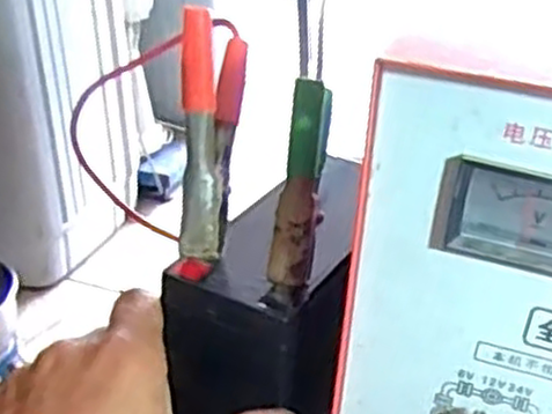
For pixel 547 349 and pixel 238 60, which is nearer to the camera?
pixel 547 349

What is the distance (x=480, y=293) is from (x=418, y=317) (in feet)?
0.092

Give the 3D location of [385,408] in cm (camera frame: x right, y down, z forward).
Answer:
(4.8, 8.7, 35.3)

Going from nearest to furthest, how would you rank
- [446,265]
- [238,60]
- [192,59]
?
[446,265], [192,59], [238,60]

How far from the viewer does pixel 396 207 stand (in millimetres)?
304

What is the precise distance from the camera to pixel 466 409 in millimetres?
336

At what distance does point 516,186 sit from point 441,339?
0.071 meters

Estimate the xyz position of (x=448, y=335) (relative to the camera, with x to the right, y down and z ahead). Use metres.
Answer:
(0.068, 0.051, 0.323)

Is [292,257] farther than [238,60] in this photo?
No

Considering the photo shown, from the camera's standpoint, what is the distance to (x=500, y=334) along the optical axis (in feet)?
1.032

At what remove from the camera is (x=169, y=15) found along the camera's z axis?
2.168 meters

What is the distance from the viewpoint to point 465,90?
0.890ft

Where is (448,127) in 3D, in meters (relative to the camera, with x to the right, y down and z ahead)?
(0.058, -0.026, 0.281)

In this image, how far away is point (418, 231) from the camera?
30.5 centimetres

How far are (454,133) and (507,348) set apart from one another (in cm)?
9.1

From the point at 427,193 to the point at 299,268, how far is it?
0.250 feet

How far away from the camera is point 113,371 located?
326 mm

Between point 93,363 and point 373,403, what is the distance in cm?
11.8

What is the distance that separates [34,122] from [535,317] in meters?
1.500

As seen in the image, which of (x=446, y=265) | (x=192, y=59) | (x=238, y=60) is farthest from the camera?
(x=238, y=60)

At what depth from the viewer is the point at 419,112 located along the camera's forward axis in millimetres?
282

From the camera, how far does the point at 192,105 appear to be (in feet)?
1.144
